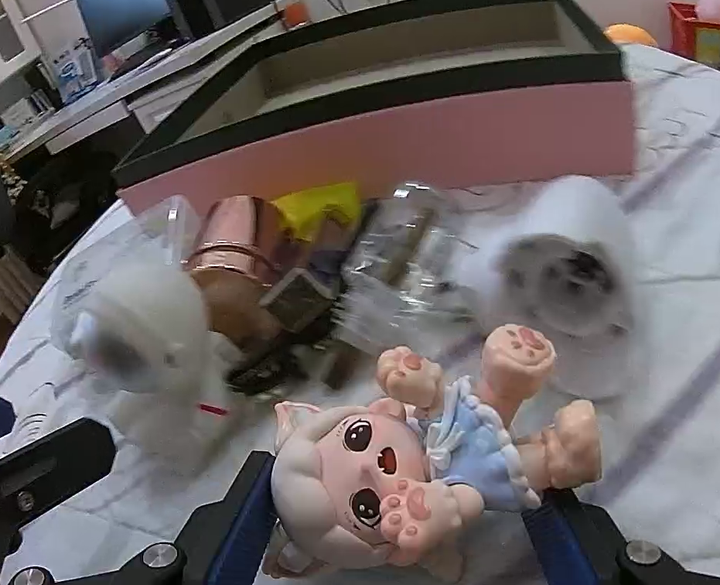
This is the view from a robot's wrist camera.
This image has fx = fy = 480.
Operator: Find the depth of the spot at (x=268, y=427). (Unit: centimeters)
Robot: 15.2
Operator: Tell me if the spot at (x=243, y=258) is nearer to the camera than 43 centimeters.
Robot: yes
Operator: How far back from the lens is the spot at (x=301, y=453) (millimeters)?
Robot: 98
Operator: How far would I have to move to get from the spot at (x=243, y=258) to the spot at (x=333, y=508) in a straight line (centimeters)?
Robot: 10.8
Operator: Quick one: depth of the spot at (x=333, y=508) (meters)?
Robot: 0.091
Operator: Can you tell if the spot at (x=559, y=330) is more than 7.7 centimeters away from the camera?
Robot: yes
